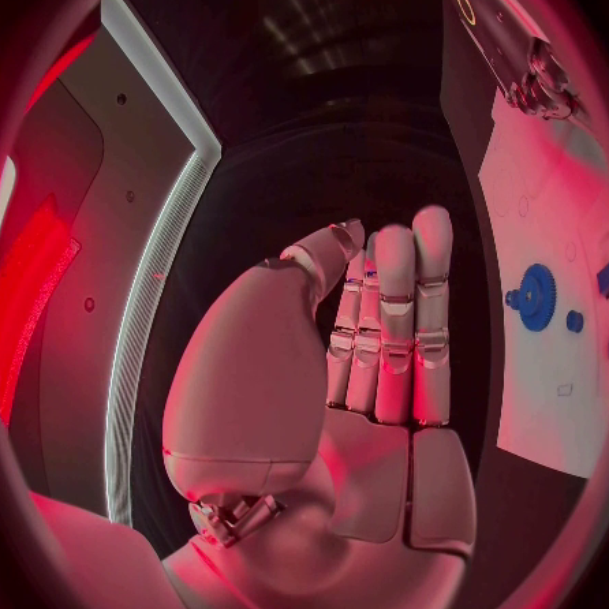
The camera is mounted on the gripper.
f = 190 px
[request] Which sits closer to the camera, point (x=157, y=243) or point (x=359, y=154), in this frame?
[reply] point (x=359, y=154)
[request] Find how much deeper point (x=223, y=146) is than point (x=370, y=195) in this image.
[reply] 82.1 centimetres
[request] Say whether point (x=373, y=204) is located less than 100 centimetres from the camera that shot this.
[reply] yes
[request] I'm trying to tell which is farther from the camera, point (x=256, y=138) or point (x=322, y=133).
[reply] point (x=256, y=138)
